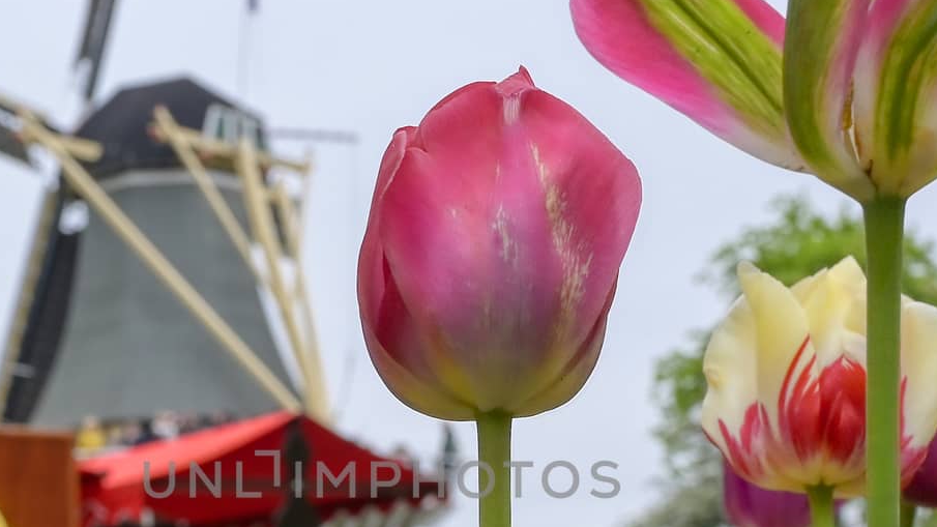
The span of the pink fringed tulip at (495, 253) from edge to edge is 5 cm.
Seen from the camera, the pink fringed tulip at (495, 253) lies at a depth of 48 cm.
